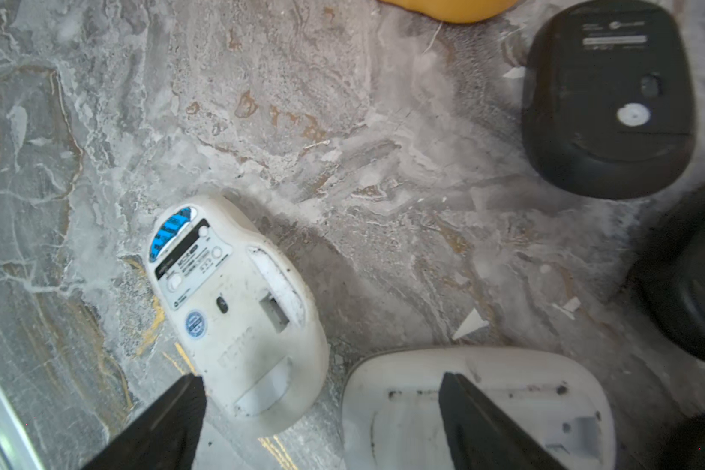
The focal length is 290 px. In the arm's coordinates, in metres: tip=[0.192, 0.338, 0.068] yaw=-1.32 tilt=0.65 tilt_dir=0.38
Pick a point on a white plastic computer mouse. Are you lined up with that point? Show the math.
White plastic computer mouse: at (234, 293)
Spot straight below the gripper: (332, 366)
Gap right in the picture ≈ -0.043 m
Gap up in the picture ≈ 0.027 m
Picture right, in the arm's axes = (cos(yaw), sin(yaw)) = (cos(-1.32), sin(-1.32)) = (0.248, -0.969)
Picture up, in the arm's axes = (-sin(yaw), cos(yaw)) = (0.969, 0.248)
Move = gap right × picture right + gap up × picture up = -0.043 × (0.248, -0.969) + 0.027 × (0.969, 0.248) = (0.015, 0.048) m
Goal = tip + move = (0.192, 0.338) + (0.015, 0.048) = (0.207, 0.386) m
Distance to move = √(0.015² + 0.048²) = 0.050 m
Lined up (within 0.02 m)? 0.050 ≥ 0.02, so no
